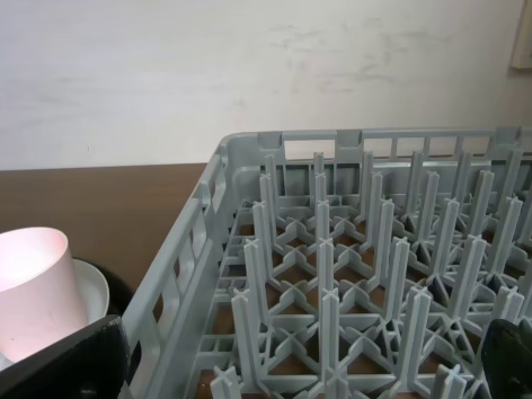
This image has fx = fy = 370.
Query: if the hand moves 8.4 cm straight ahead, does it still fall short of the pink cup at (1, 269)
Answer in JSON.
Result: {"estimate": true}
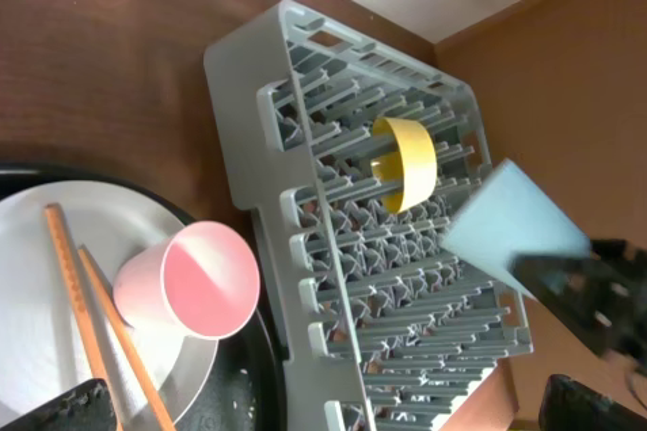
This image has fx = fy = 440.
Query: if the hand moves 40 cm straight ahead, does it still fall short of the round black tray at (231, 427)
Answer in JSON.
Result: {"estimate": false}
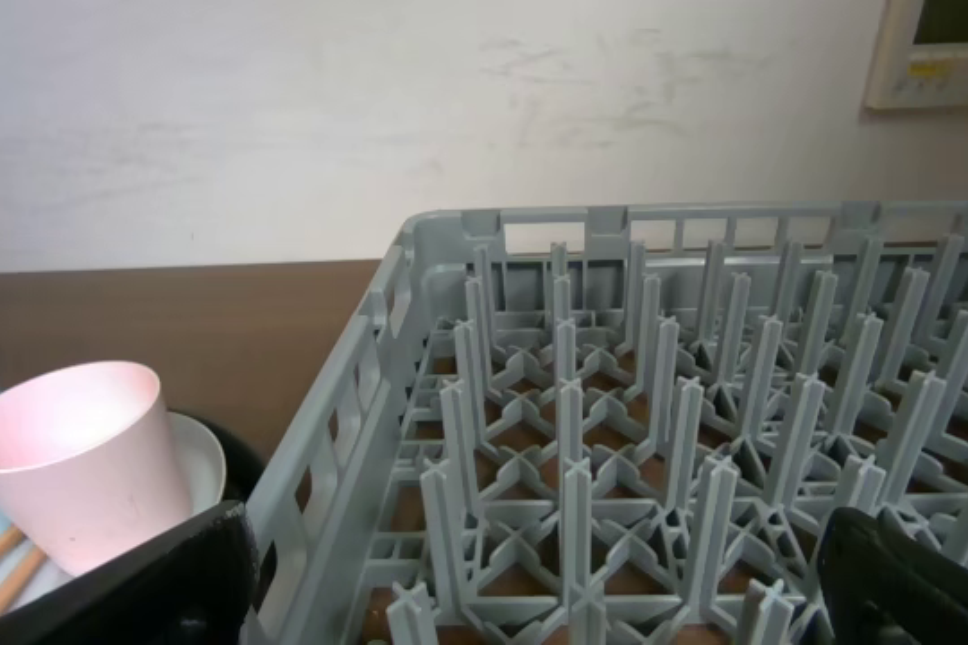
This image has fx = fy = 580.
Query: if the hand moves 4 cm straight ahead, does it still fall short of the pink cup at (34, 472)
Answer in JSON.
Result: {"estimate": true}
